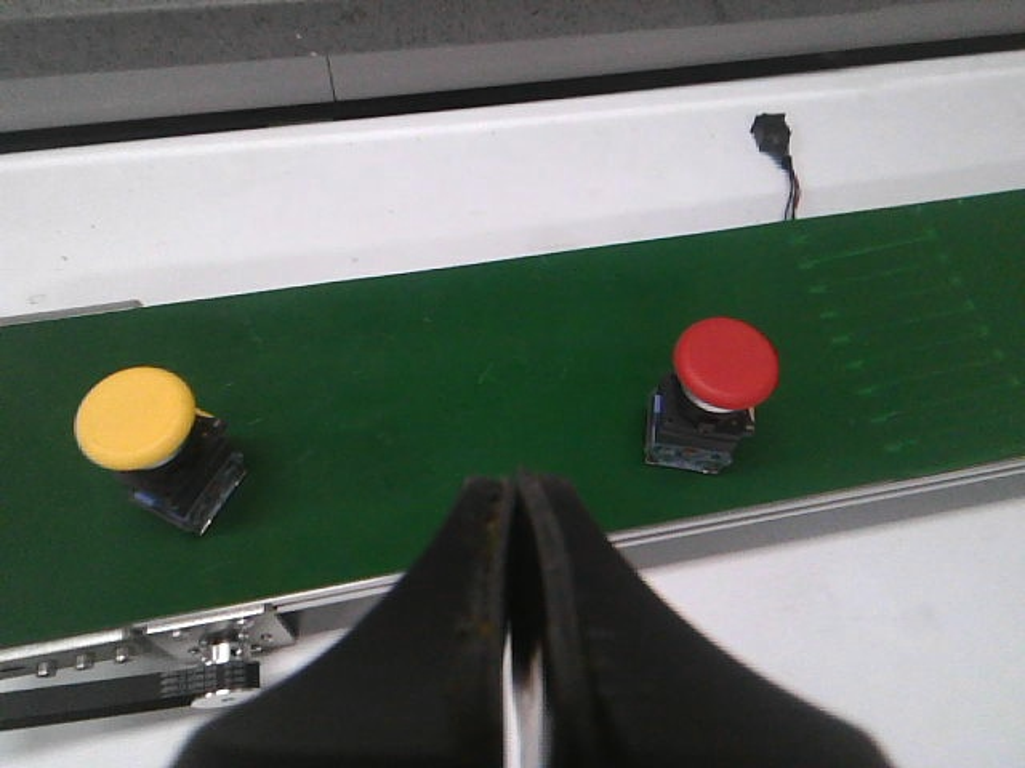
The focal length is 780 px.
1. To put the red button at pixel <727, 364> at the image centre by sliding the object itself, should it move right or left?
Left
2. If the arm reached for the image centre instead of the red button at pixel <727, 364>, which way would it need to shift to reach the red button at pixel <727, 364>, right or left?
Right
3. In a per-half count of items, which half's total, left or right, does the yellow button at pixel <133, 420> add to?
Left
